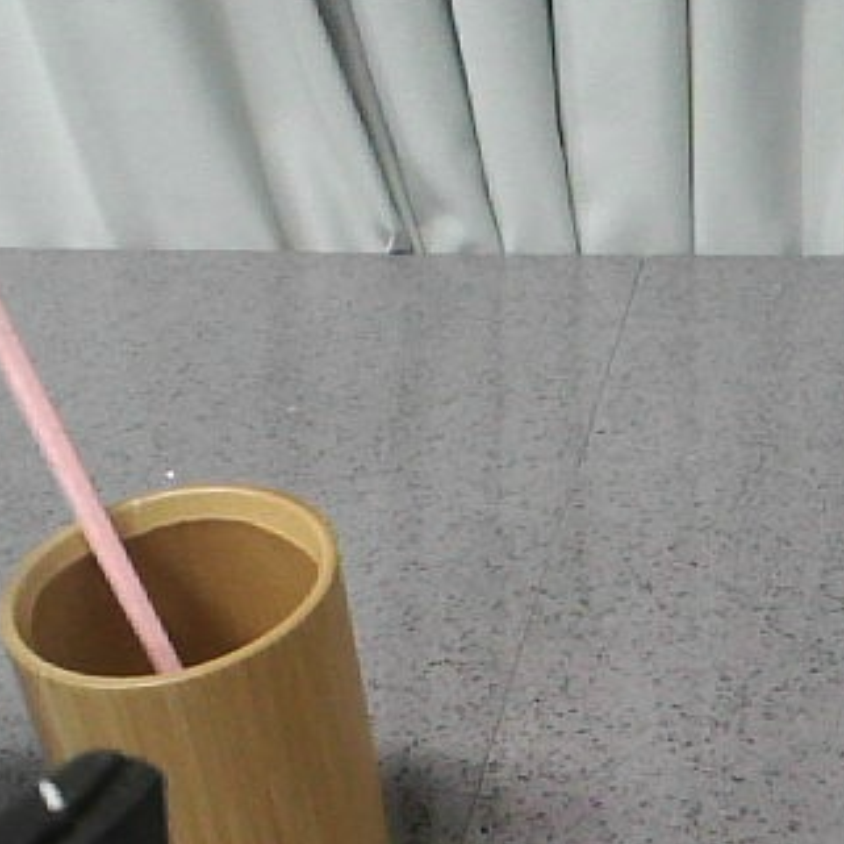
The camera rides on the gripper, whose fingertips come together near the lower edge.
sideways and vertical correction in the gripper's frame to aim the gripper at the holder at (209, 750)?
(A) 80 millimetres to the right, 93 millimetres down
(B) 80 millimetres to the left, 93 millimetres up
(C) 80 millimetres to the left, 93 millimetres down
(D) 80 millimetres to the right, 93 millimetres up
(C) 80 millimetres to the left, 93 millimetres down

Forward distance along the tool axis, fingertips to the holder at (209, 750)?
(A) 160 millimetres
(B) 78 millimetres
(A) 160 millimetres

